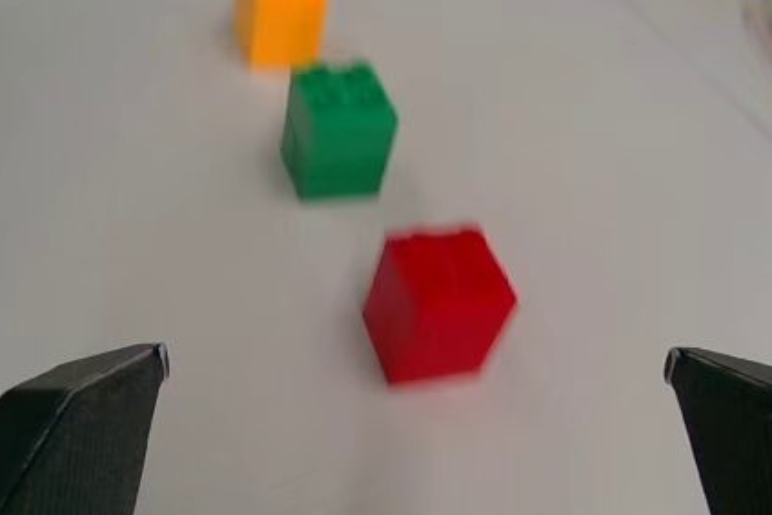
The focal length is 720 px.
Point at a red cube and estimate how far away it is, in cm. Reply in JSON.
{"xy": [443, 299], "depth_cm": 19.3}
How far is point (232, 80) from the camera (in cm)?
29.8
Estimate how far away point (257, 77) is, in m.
0.304
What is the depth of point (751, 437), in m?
0.080
